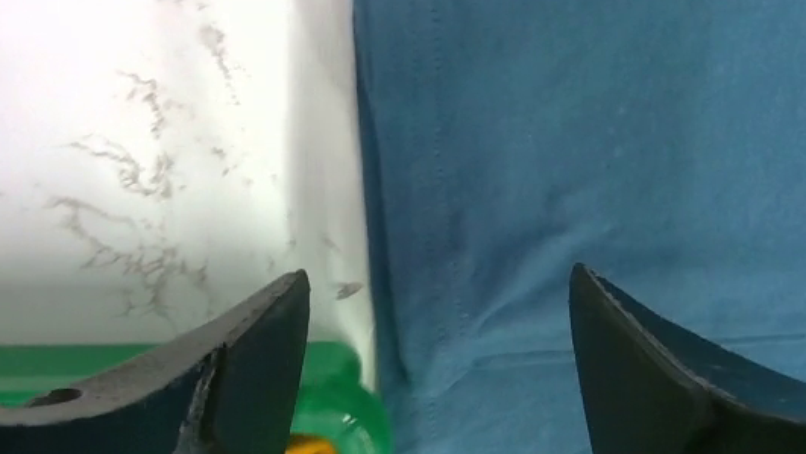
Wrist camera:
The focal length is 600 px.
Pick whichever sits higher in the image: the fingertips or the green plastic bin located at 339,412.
the fingertips
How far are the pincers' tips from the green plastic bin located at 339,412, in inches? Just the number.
1.5
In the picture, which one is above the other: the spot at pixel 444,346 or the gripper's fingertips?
the gripper's fingertips
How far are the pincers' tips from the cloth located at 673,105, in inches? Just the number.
3.8
